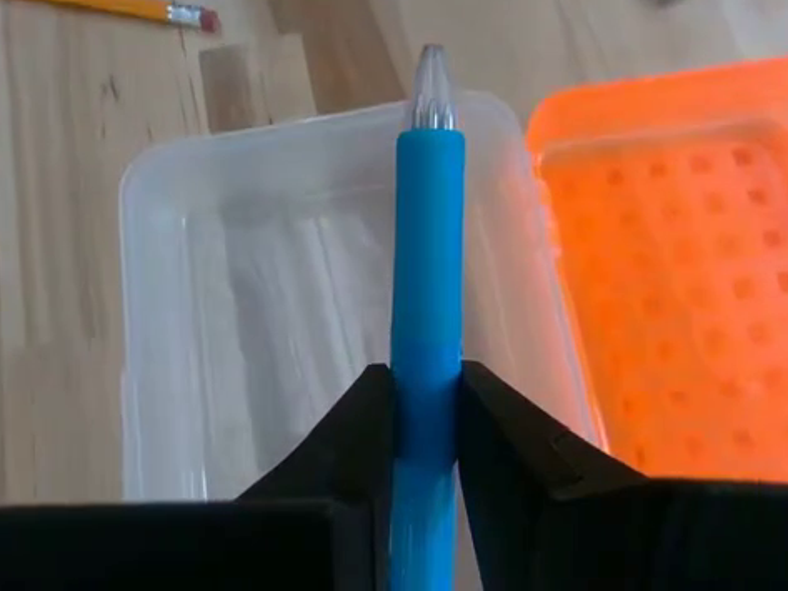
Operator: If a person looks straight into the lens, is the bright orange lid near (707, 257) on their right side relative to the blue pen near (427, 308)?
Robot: no
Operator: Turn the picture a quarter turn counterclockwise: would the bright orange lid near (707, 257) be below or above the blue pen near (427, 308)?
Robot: above
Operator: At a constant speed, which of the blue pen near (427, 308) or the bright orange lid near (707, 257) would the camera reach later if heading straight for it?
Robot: the bright orange lid
